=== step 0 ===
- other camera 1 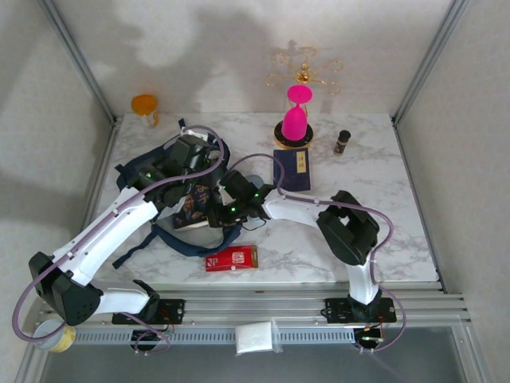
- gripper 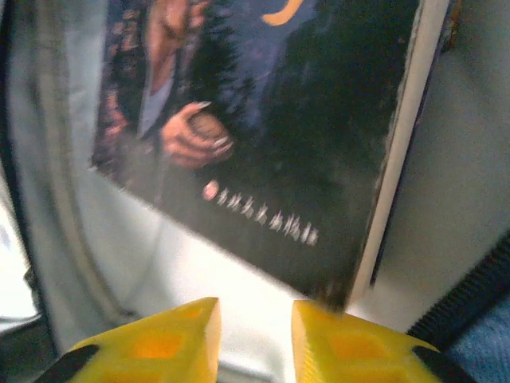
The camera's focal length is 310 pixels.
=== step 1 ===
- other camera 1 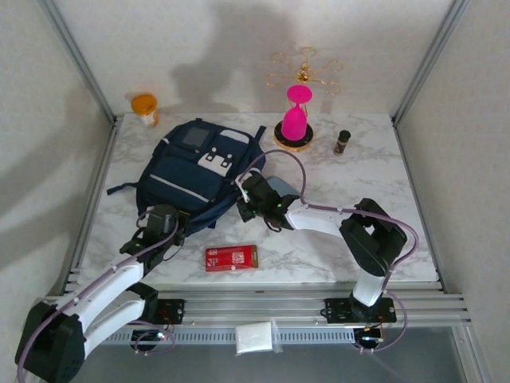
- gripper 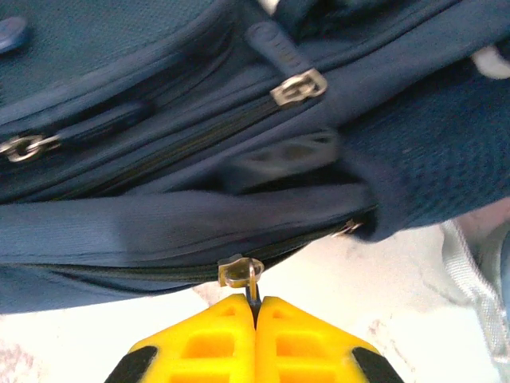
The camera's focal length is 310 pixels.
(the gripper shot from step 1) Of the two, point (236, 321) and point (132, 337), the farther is point (132, 337).
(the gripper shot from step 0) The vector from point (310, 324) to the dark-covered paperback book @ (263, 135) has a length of 4.6 cm.
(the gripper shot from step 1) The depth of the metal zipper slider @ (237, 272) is 9.1 cm.
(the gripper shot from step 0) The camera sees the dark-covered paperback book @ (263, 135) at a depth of 7.7 cm.
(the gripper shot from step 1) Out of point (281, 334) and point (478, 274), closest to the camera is point (281, 334).
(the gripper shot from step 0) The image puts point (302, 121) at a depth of 7.0 cm.
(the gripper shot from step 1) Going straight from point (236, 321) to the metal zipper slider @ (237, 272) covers 1.8 cm.
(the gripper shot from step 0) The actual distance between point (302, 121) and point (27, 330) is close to 32.5 cm.
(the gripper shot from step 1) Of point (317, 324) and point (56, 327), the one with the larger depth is point (56, 327).
